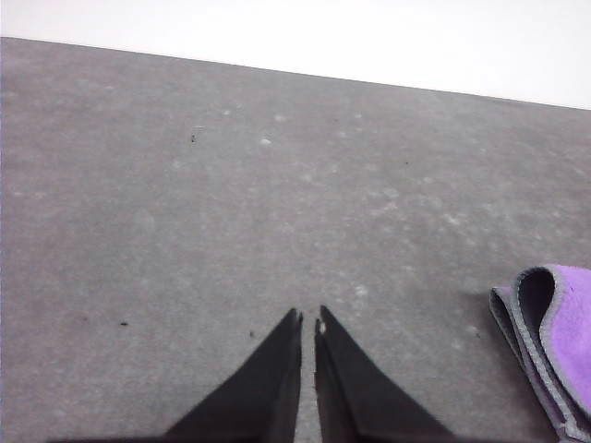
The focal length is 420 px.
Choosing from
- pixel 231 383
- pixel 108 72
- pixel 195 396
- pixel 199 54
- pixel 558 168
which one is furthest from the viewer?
pixel 199 54

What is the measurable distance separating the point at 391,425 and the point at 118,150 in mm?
400

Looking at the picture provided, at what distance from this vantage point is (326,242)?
0.339 meters

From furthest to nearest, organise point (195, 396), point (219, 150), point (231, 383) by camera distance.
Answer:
point (219, 150)
point (195, 396)
point (231, 383)

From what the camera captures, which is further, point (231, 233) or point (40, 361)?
point (231, 233)

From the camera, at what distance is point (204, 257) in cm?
30.1

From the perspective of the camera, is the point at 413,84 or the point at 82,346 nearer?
the point at 82,346

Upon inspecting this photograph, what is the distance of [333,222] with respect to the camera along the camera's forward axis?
1.194 feet

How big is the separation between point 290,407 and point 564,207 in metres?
0.459

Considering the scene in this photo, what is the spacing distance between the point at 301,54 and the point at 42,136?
41.5 centimetres

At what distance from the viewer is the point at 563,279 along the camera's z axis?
250 millimetres

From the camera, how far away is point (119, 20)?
2.073 ft

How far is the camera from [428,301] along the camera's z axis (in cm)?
30.1

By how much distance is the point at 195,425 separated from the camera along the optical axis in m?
0.070

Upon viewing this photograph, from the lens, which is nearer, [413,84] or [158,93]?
[158,93]

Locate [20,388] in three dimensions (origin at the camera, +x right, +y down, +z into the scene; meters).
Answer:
(-0.140, 0.082, 0.205)

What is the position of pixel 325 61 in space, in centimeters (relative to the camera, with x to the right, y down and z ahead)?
(3.0, -26.3, 69.3)

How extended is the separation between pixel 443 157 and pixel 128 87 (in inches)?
15.98

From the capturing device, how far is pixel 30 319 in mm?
238

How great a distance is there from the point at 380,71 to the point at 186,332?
59.4 centimetres

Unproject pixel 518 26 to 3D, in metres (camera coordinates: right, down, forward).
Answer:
(0.340, -0.314, 0.680)

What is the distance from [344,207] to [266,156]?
113 mm

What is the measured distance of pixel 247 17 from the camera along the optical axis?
0.643 m
